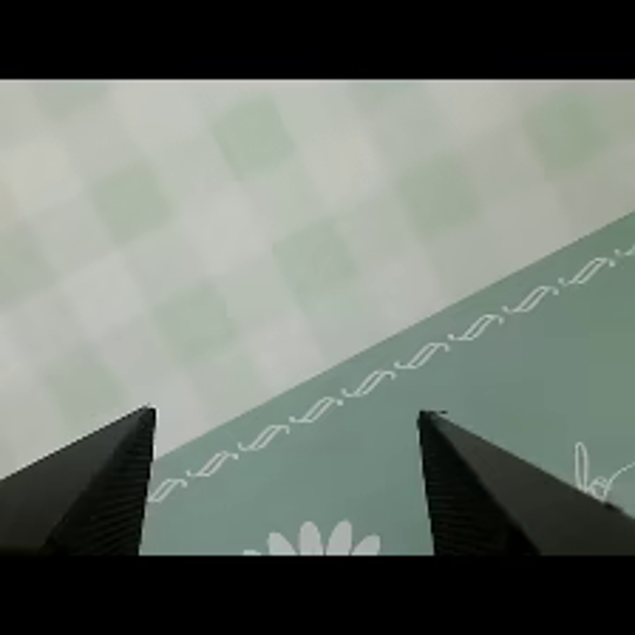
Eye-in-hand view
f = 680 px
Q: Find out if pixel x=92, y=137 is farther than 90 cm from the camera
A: nope
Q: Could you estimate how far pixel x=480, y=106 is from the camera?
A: 37.4 cm
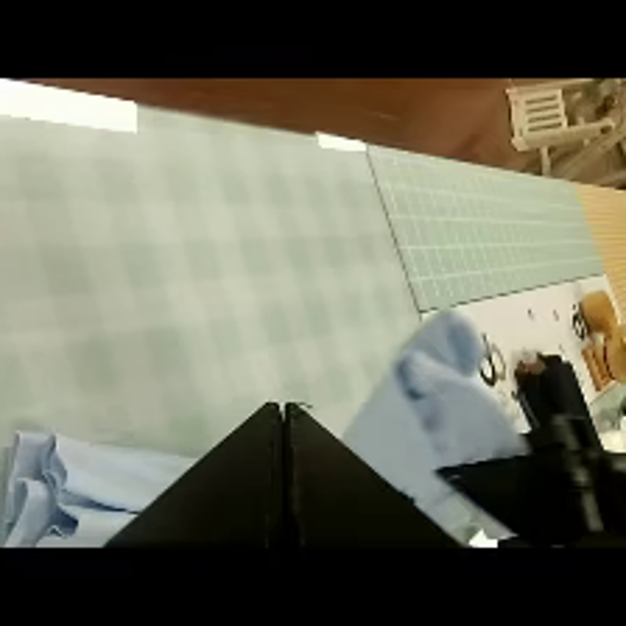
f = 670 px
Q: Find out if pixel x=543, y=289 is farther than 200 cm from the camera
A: nope
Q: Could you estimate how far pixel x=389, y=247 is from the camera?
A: 91.7 cm
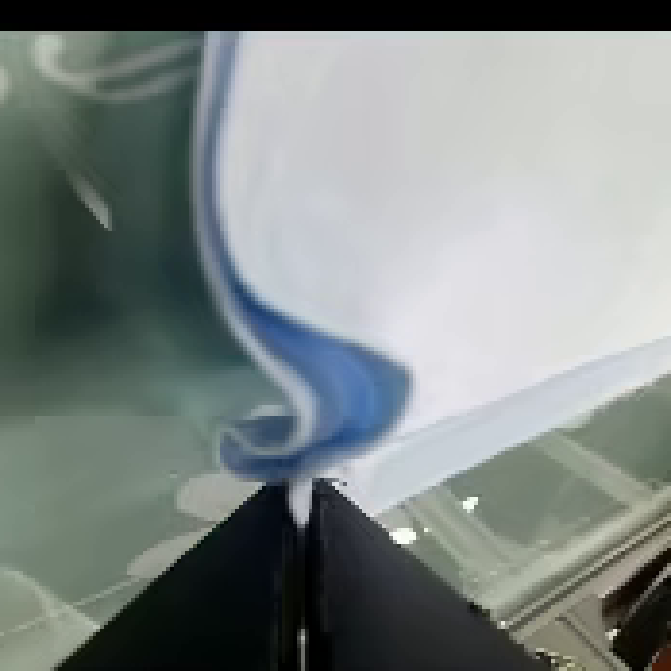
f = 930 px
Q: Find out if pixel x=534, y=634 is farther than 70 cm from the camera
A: nope
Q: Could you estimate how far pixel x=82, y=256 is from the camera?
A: 13.1 cm
